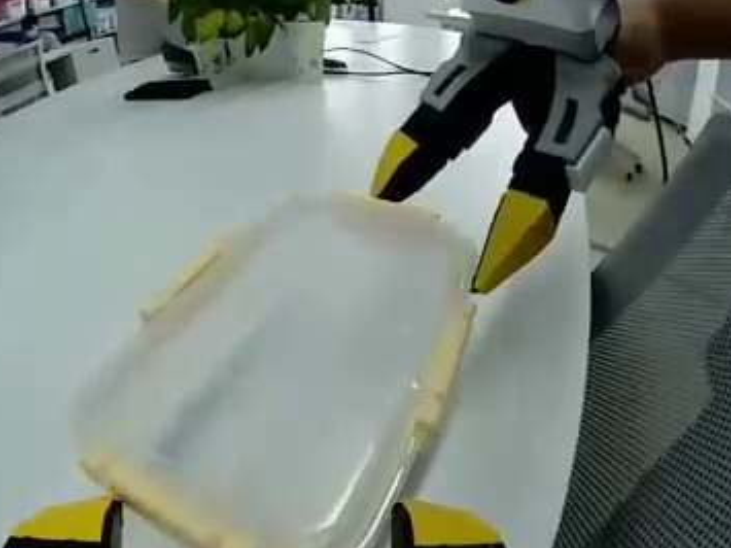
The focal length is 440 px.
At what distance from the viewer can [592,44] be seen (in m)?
0.160

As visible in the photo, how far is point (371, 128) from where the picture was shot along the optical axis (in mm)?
525

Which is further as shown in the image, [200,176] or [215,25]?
[215,25]

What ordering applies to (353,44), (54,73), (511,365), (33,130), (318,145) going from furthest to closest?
(54,73) → (353,44) → (33,130) → (318,145) → (511,365)

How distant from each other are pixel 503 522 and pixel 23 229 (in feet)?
1.474

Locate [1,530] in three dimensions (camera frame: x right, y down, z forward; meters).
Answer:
(-0.161, 0.120, 0.121)

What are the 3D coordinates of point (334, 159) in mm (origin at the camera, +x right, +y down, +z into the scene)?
(-29, -118, 441)

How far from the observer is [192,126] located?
1.743 feet

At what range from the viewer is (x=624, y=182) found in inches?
104.72

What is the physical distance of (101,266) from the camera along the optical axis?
0.283 meters

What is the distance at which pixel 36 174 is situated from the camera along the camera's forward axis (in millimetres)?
431

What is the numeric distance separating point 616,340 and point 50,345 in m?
0.390

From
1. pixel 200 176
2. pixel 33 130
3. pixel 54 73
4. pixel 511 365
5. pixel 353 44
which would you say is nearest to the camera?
pixel 511 365

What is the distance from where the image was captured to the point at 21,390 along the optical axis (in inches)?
7.36

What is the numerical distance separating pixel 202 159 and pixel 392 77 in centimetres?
48.1

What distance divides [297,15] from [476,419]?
73.1 centimetres

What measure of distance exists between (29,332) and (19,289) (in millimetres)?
61

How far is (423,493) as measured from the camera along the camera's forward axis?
0.577 ft

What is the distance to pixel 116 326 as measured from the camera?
236 mm

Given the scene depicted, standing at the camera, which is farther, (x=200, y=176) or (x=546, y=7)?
(x=200, y=176)

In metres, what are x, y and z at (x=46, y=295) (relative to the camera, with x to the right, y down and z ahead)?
(-0.228, 0.013, 0.253)

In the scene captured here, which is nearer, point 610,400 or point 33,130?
point 610,400

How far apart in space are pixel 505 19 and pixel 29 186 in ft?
1.695
